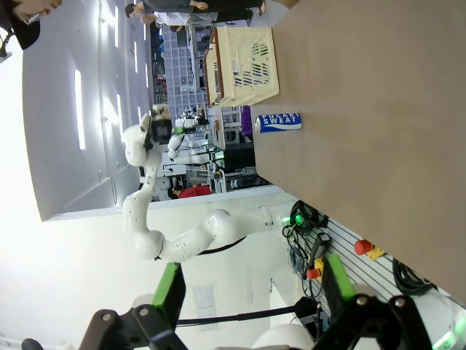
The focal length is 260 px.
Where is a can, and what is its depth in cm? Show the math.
Location: (279, 123)
Endpoints: (255, 124), (302, 121)
Size in pixels = sqrt((302 - 255)**2 + (124 - 121)**2) = 47 px
Physical size ~ 13.9 cm
Depth = focal length * physical size / size in pixels = 260 * 13.9 / 47 = 76.9 cm
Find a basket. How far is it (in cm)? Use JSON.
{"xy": [244, 65], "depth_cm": 82.9}
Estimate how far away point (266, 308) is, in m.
2.39
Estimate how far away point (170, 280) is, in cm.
15.3
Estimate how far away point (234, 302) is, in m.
2.30
